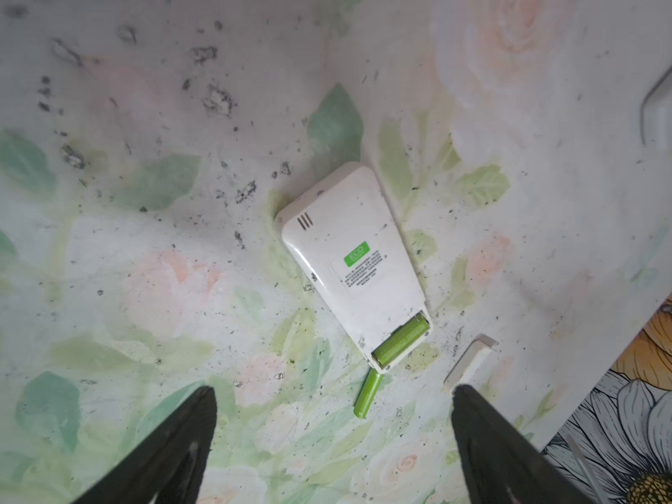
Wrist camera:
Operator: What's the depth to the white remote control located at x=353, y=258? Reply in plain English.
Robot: The camera is separated from the white remote control located at x=353, y=258 by 153 millimeters.
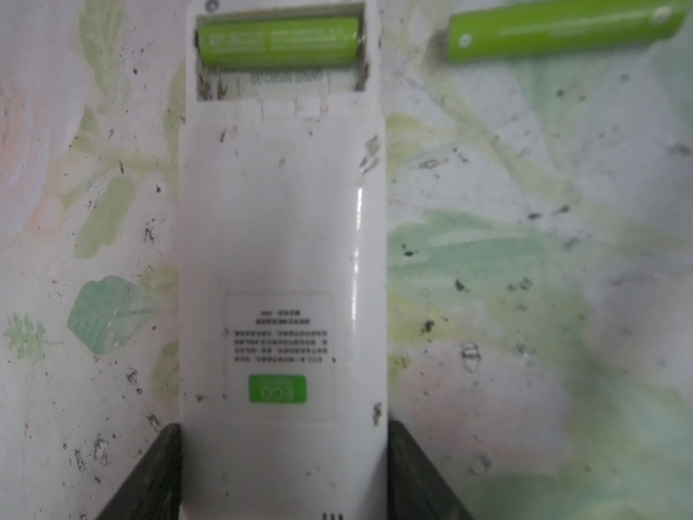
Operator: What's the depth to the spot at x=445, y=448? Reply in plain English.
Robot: The camera is separated from the spot at x=445, y=448 by 99 millimeters.
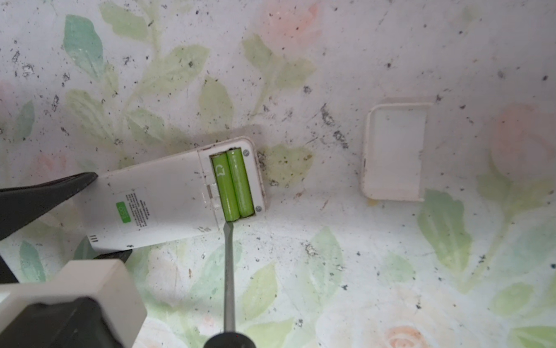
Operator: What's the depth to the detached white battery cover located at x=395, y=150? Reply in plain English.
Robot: The camera is separated from the detached white battery cover located at x=395, y=150 by 200 millimeters.
